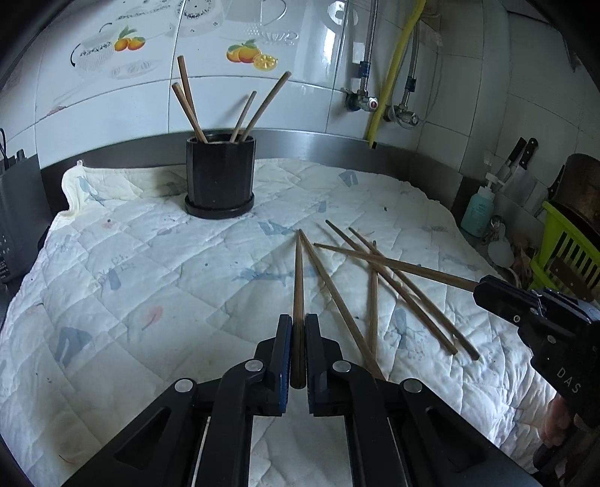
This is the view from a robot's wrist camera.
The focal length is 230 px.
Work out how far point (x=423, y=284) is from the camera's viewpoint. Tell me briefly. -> I'd say 11.4 in.
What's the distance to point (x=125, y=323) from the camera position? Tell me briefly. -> Its depth is about 6.9 in.
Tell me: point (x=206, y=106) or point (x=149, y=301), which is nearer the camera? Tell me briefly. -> Point (x=149, y=301), it seems.
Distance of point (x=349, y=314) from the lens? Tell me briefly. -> It's roughly 9.1 in from the lens.
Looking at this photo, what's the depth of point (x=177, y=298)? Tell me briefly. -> 8.5 in.
